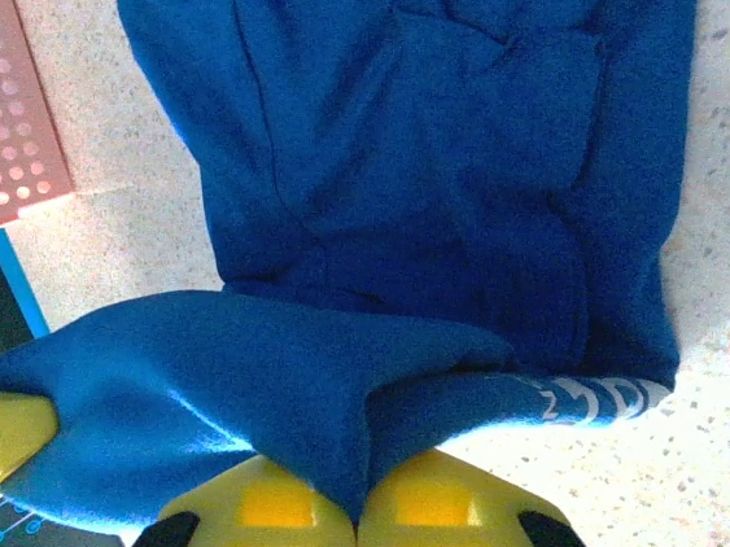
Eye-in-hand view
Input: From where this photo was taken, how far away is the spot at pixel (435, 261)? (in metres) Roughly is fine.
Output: Roughly 0.22 metres.
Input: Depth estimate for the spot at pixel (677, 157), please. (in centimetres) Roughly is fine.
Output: Roughly 16 centimetres.
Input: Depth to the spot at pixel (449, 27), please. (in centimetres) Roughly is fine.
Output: Roughly 18 centimetres.
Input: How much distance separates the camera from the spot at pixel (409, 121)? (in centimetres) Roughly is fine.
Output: Roughly 20 centimetres.
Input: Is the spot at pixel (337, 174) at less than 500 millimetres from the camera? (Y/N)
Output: Y.
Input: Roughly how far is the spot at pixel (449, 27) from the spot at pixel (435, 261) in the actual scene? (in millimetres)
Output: Roughly 91 millimetres.
